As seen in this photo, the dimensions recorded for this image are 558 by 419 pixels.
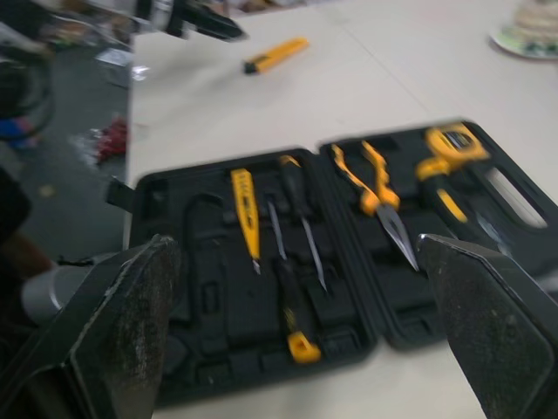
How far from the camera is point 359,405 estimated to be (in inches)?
9.00

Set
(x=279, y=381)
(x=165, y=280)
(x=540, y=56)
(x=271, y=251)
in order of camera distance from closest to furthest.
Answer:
(x=165, y=280), (x=279, y=381), (x=271, y=251), (x=540, y=56)

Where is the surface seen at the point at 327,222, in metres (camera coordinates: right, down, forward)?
(0.044, 0.010, 0.308)

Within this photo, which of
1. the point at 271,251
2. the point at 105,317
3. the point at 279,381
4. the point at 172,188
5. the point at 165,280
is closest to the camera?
the point at 105,317

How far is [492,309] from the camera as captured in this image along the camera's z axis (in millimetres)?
68

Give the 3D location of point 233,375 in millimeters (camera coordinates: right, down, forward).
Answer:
(-31, 116, 241)

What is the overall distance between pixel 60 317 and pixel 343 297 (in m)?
0.23

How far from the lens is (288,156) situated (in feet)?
1.21

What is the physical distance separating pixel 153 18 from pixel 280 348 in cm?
41.4

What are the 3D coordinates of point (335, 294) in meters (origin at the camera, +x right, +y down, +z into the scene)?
(0.044, 0.065, 0.266)

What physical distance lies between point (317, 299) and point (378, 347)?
0.182ft

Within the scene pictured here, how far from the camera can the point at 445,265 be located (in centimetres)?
8.6

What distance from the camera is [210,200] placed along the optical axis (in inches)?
13.89

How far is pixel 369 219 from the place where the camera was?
1.011 ft

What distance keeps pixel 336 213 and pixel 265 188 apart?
0.08m

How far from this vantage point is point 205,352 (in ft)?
0.82

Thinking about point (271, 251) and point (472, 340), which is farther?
point (271, 251)

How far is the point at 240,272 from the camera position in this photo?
0.939ft

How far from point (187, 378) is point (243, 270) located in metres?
0.09

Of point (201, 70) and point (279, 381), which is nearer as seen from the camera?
point (279, 381)

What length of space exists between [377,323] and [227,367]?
0.11 metres

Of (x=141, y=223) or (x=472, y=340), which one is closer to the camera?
(x=472, y=340)

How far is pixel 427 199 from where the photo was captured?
1.039ft
